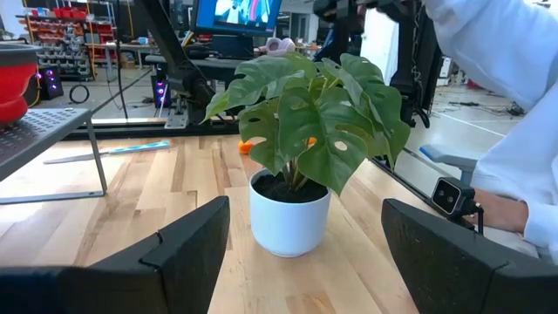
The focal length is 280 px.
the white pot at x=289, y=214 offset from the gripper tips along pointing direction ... 16 cm.
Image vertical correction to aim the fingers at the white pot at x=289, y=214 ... Down.
